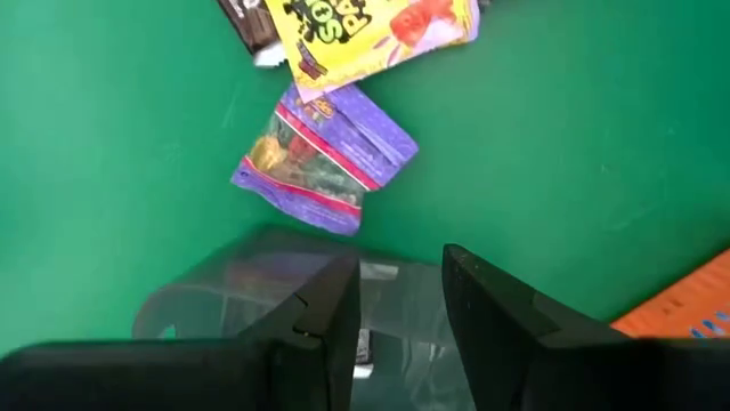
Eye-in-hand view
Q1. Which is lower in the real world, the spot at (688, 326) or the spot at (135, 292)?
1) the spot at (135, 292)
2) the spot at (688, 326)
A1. 1

